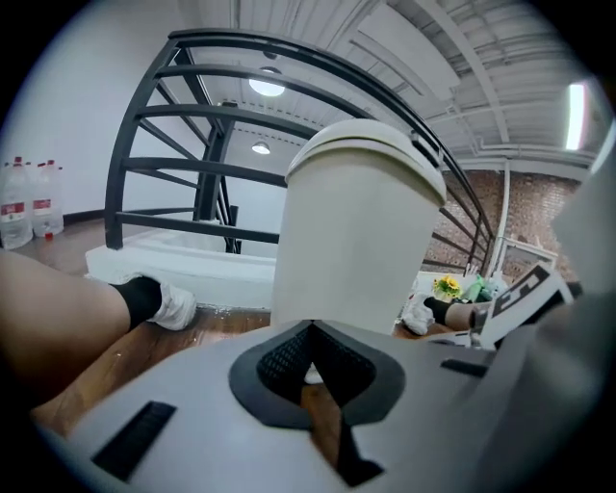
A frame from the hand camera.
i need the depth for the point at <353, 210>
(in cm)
Roughly 12.3 cm from the viewpoint.

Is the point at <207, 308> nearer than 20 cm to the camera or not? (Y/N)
N

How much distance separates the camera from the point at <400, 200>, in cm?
Roughly 11.9 cm.

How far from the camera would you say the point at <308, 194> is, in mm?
Estimated at 154 mm.

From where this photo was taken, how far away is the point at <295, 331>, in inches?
It's roughly 3.5 in from the lens.

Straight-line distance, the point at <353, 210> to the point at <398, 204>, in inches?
Approximately 1.8 in.

